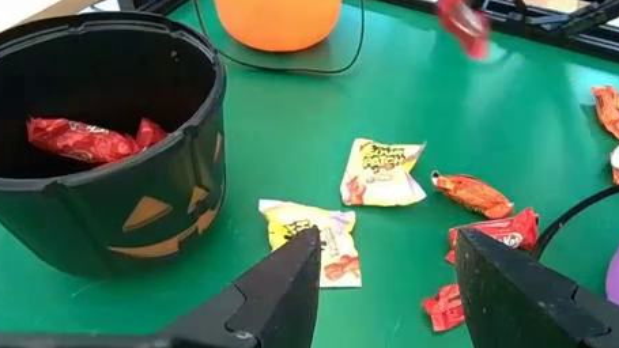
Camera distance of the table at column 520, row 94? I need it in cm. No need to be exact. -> 50 cm
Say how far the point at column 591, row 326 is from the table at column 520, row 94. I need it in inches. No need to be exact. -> 20 in
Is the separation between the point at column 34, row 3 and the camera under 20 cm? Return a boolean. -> False
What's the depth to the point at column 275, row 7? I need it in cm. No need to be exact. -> 48 cm
